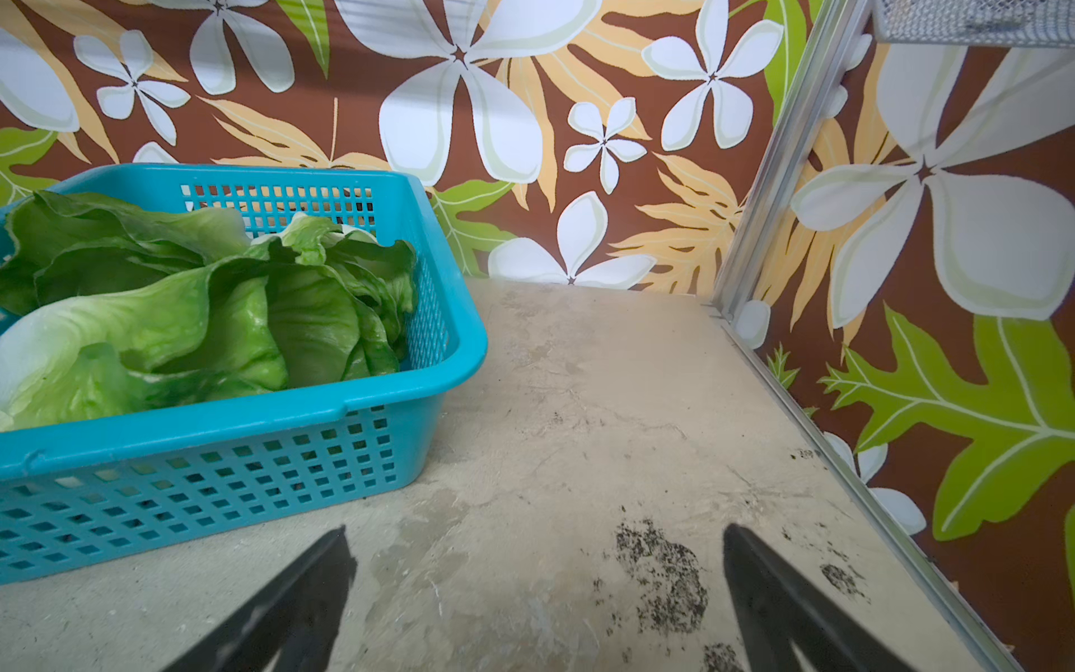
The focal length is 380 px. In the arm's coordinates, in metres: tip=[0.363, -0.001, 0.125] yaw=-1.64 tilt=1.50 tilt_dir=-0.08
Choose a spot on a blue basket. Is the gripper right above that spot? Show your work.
Blue basket: at (121, 486)
Going straight down, the gripper lands: below the picture
Offset right in the picture ≈ -0.159 m
Offset up in the picture ≈ 0.042 m
Picture right, in the arm's axes = (cos(yaw), sin(yaw)) = (cos(-1.64), sin(-1.64)) = (-0.069, -0.998)
Picture up, in the arm's axes = (-sin(yaw), cos(yaw)) = (0.998, -0.069)
Move = offset right * picture right + offset up * picture up = -0.159 * (-0.069, -0.998) + 0.042 * (0.998, -0.069) = (0.053, 0.156) m
New position = tip + move = (0.363, -0.001) + (0.053, 0.156) = (0.416, 0.155) m
Distance to move = sqrt(0.053^2 + 0.156^2) = 0.165 m
Lined up (within 0.02 m)? 0.165 >= 0.02, so no
